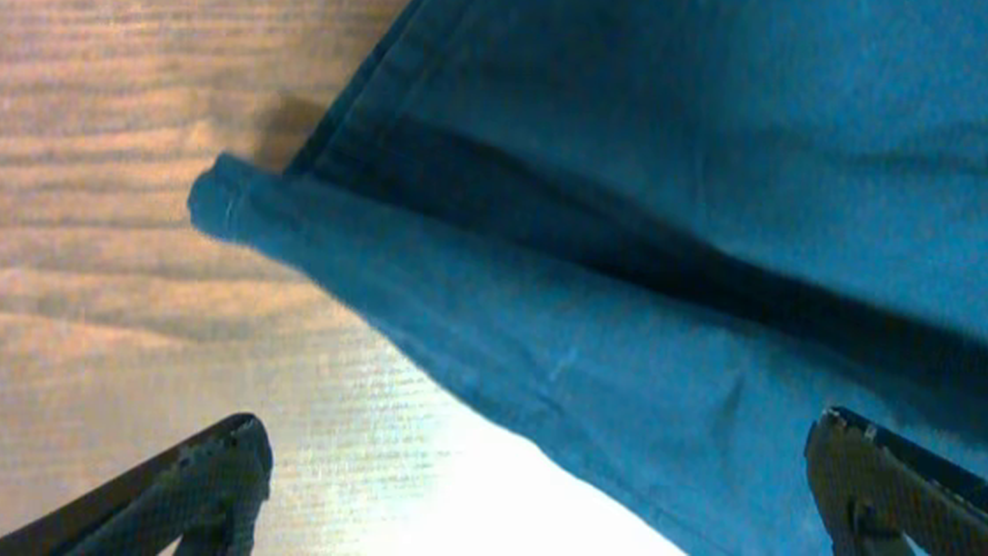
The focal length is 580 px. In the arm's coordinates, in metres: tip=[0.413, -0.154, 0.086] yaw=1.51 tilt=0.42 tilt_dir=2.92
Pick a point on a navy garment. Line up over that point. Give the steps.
Navy garment: at (687, 186)
Where the gripper would land: (519, 333)
Gap right in the image ≈ 0.055 m
Gap up in the image ≈ 0.047 m
Image right, in the arm's axes = (cos(yaw), sin(yaw)) = (cos(1.51), sin(1.51)) = (0.061, 0.998)
Image up, in the arm's axes = (-sin(yaw), cos(yaw)) = (-0.998, 0.061)
Move = gap right × image right + gap up × image up = 0.055 × (0.061, 0.998) + 0.047 × (-0.998, 0.061) = (-0.044, 0.058) m
Goal = tip + move = (0.413, -0.154) + (-0.044, 0.058) = (0.369, -0.096) m
Length of the move = √((-0.044)² + 0.058²) = 0.073 m
Lined up before moving (within 0.02 m)? 0.073 ≥ 0.02, so no
